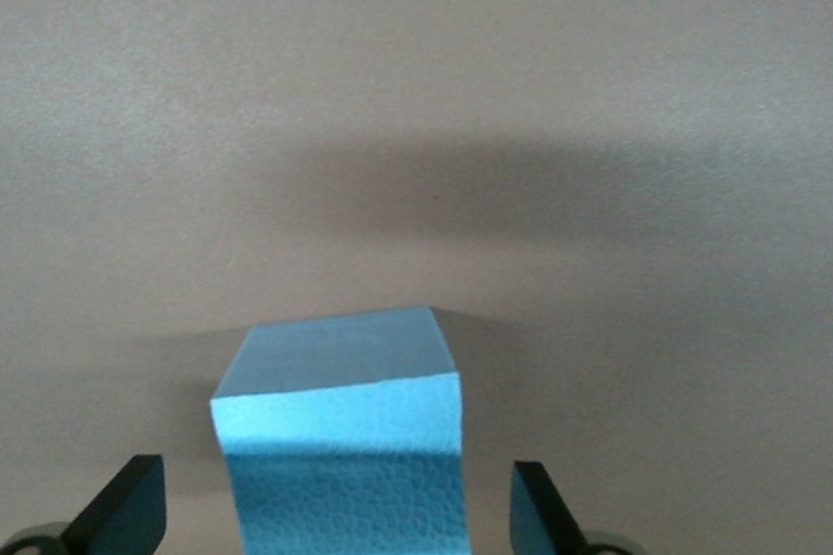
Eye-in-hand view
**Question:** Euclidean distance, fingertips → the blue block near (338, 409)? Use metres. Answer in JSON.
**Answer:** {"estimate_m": 0.043}

